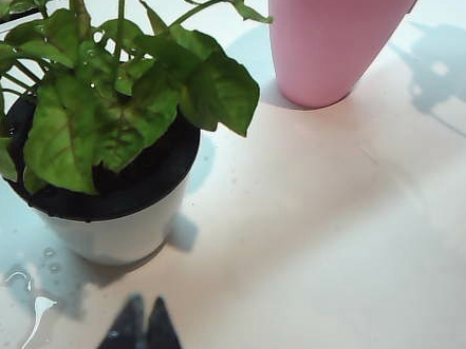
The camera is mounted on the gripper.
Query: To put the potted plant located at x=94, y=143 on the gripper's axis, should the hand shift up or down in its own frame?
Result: down
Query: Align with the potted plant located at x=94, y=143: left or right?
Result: left
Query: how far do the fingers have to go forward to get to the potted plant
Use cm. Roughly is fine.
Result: 12cm
